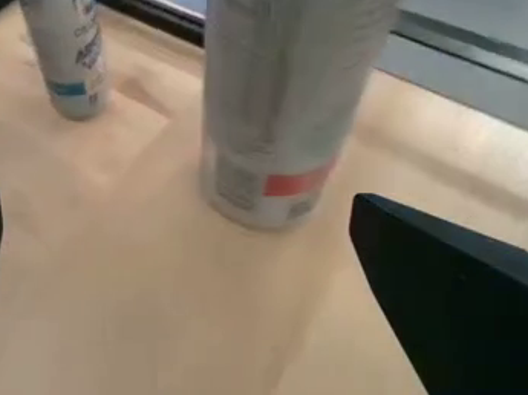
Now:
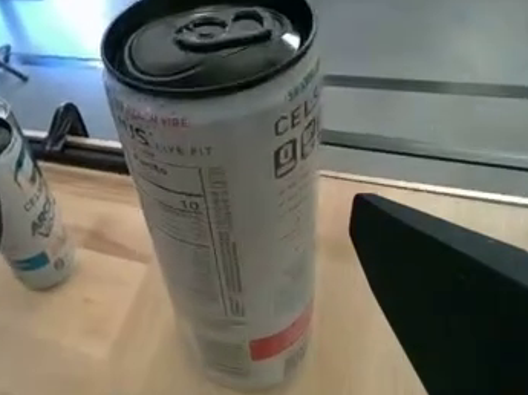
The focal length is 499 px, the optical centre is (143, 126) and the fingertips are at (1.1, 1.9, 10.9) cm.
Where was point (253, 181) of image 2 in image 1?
out of view
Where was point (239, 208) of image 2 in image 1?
[309, 21]
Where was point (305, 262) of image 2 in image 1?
[347, 107]
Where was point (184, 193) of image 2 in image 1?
out of view
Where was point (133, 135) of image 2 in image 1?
out of view
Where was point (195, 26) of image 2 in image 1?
out of view
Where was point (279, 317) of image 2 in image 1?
[304, 157]
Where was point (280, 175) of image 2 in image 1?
out of view
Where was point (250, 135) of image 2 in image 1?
out of view
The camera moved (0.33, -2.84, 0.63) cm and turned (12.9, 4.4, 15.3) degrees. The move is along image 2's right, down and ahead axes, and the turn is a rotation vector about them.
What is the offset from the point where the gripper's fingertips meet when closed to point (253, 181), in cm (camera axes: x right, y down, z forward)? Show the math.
Same point in image 1: out of view, so can't triangulate
Estimated depth: about 12.3 cm
Right of the camera = (x - centre x) * depth / focal length = (253 - 143) * 12.3 / 499 = 2.7 cm
Down from the camera = (y - centre y) * depth / focal length = (181 - 126) * 12.3 / 499 = 1.4 cm
Offset = (right, down, depth) - fingertips = (2.7, 1.4, 12.3) - (1.1, 1.9, 10.9) = (1.6, -0.5, 1.4) cm
Would the fingertips close on that exact spot? maybe
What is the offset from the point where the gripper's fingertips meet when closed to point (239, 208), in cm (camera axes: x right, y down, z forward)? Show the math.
Same point in image 1: (309, 21)
Lens distortion: small
Without the rotation = (309, 21) rotated by (-12.9, -4.4, -15.3) degrees = (246, 102)
Parallax in y = 102 - 208 = -106 px
Pixels from centre = 102 - 126 = -24 px
Depth = (focal length * move down - pixels from centre * move ahead) / parallax = (499 * (-2.84) - (-24) * 0.63) / (-106) = (-1417.16 - (-15.12)) / (-106) = -1402.04 / (-106) = 13.2 cm
Right of the camera = (x - centre x) * depth / focal length = (239 - 143) * 13.2 / 499 = 2.5 cm
Down from the camera = (y - centre y) * depth / focal length = (208 - 126) * 13.2 / 499 = 2.2 cm
Offset = (right, down, depth) - fingertips = (2.5, 2.2, 13.2) - (1.1, 1.9, 10.9) = (1.4, 0.3, 2.3) cm
Would the fingertips close on that exact spot? no
